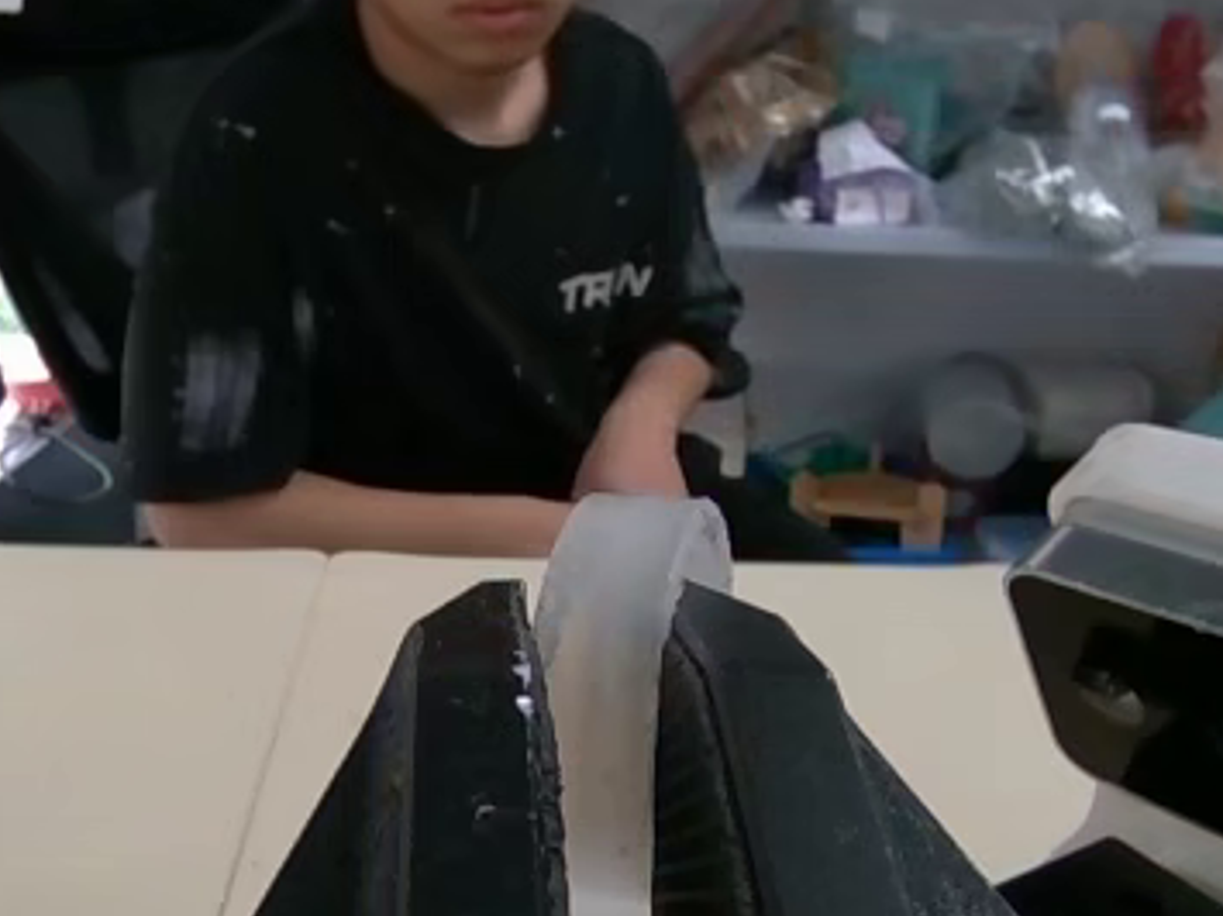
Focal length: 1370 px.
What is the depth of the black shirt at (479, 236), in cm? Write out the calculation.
True span ≈ 39.5 cm
Edge pixels: (153, 243), (707, 232)
Apparent span = √((707 - 153)² + (243 - 232)²) = 554 px
Depth = focal length · true span / apparent span = 1370 · 39.5 / 554 = 97.7 cm
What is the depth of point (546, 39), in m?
0.843
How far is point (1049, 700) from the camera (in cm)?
18.1
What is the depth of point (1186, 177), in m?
1.392
